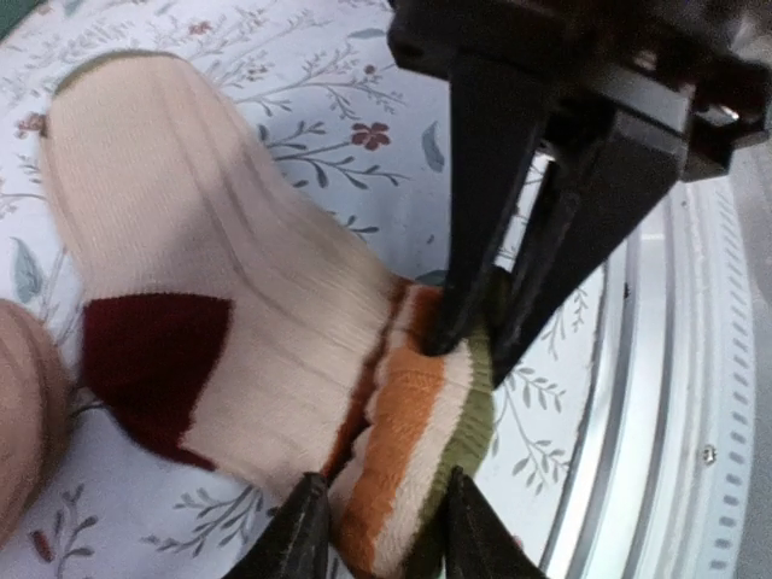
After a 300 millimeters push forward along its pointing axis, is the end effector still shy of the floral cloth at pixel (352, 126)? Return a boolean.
False

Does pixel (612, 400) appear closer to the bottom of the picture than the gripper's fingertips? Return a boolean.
False.

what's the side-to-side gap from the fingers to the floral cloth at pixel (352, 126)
Left 14 millimeters.

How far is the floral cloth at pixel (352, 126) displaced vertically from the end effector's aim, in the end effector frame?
Up 76 millimeters.

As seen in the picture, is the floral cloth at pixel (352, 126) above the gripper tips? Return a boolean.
True.

